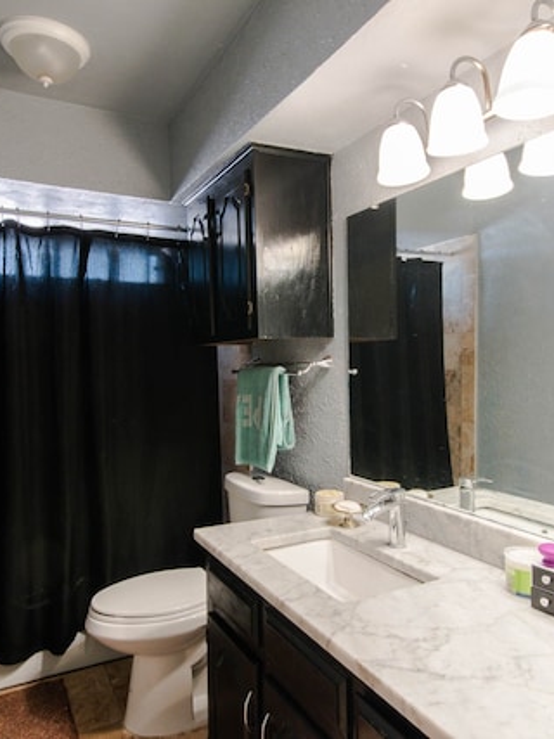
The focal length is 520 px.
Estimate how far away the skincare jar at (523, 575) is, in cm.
103.5
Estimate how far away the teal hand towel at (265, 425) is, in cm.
192.7
